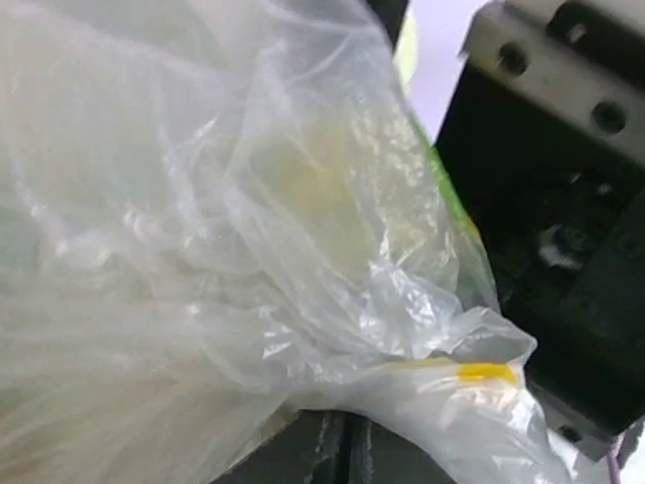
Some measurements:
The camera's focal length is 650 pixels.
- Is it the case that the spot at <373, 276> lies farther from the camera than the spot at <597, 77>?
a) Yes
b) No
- a)
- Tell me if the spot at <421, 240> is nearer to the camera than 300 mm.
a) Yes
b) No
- a)
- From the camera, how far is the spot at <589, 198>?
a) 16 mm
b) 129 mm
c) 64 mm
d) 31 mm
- b)
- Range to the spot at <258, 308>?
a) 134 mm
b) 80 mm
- a)
